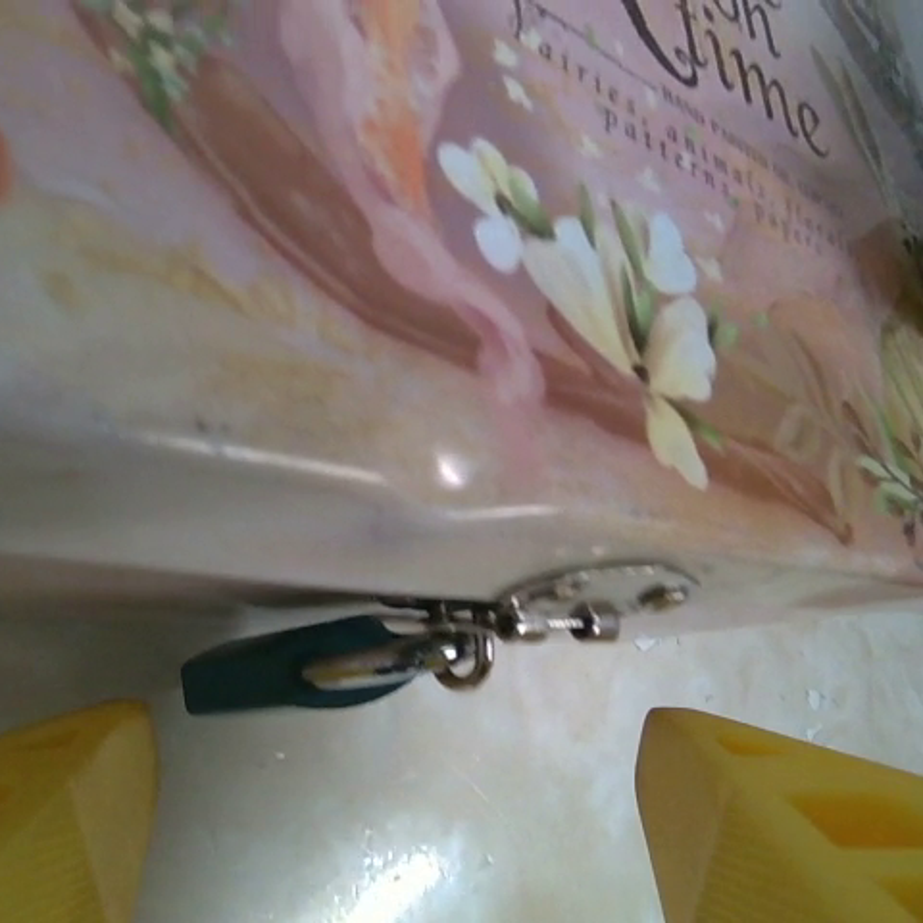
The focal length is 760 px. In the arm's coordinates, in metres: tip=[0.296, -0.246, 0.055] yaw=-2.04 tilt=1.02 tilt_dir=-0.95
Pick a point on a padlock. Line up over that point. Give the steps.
Padlock: at (279, 664)
Going straight down, the gripper lands at: (246, 754)
Offset right in the picture ~ -0.012 m (measured parallel to the ground, though from here the point appears right of the landing spot)
Offset up in the picture ~ 0.010 m
Picture right, in the arm's axes = (cos(yaw), sin(yaw)) = (cos(-2.04), sin(-2.04)) = (-0.452, -0.892)
Picture up, in the arm's axes = (-sin(yaw), cos(yaw)) = (0.892, -0.452)
Move = offset right * picture right + offset up * picture up = -0.012 * (-0.452, -0.892) + 0.010 * (0.892, -0.452) = (0.014, 0.006) m
New position = tip + move = (0.296, -0.246) + (0.014, 0.006) = (0.310, -0.240) m
Length of the move = sqrt(0.014**2 + 0.006**2) = 0.015 m
Lined up before the move (within 0.02 m)? 0.015 < 0.02, so yes
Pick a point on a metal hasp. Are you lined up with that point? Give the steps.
Metal hasp: at (597, 600)
Going straight down, the gripper lands at: (246, 754)
Offset right in the picture ~ 0.008 m
Offset up in the picture ~ 0.014 m
Picture right, in the arm's axes = (cos(yaw), sin(yaw)) = (cos(-2.04), sin(-2.04)) = (-0.452, -0.892)
Picture up, in the arm's axes = (-sin(yaw), cos(yaw)) = (0.892, -0.452)
Move = offset right * picture right + offset up * picture up = 0.008 * (-0.452, -0.892) + 0.014 * (0.892, -0.452) = (0.009, -0.013) m
New position = tip + move = (0.296, -0.246) + (0.009, -0.013) = (0.305, -0.259) m
Length of the move = sqrt(0.009**2 + (-0.013)**2) = 0.016 m
Lined up (within 0.02 m)? 0.016 < 0.02, so yes
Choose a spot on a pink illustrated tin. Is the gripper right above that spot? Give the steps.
Pink illustrated tin: at (364, 291)
Going straight down, the gripper lands at: (246, 754)
Offset right in the picture ~ -0.036 m (measured parallel to the ground, though from here the point appears right of the landing spot)
Offset up in the picture ~ 0.027 m
Picture right, in the arm's axes = (cos(yaw), sin(yaw)) = (cos(-2.04), sin(-2.04)) = (-0.452, -0.892)
Picture up, in the arm's axes = (-sin(yaw), cos(yaw)) = (0.892, -0.452)
Move = offset right * picture right + offset up * picture up = -0.036 * (-0.452, -0.892) + 0.027 * (0.892, -0.452) = (0.040, 0.020) m
New position = tip + move = (0.296, -0.246) + (0.040, 0.020) = (0.336, -0.226) m
Length of the move = sqrt(0.040**2 + 0.020**2) = 0.045 m
Lined up (within 0.02 m)? 0.045 >= 0.02, so no
